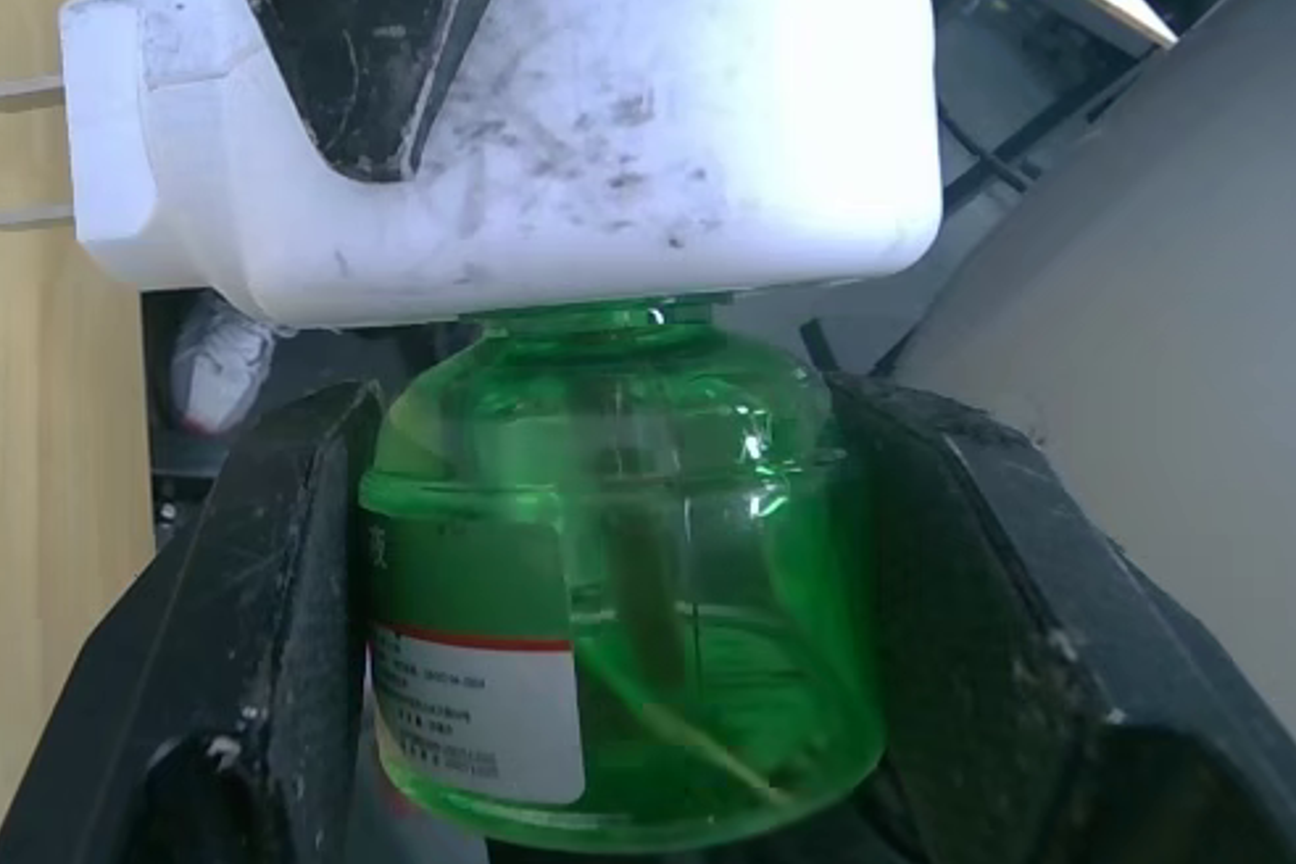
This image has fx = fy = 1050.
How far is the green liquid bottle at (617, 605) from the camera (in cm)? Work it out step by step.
Actual span ≈ 3.8 cm
Endpoints: (586, 306), (643, 851)
Span in the image = sqrt((643 - 586)^2 + (851 - 306)^2) = 548 px
Depth = focal length * actual span / span in the image = 1050 * 3.8 / 548 = 7.3 cm
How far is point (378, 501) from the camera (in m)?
0.08
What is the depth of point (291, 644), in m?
0.06
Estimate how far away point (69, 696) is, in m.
0.06
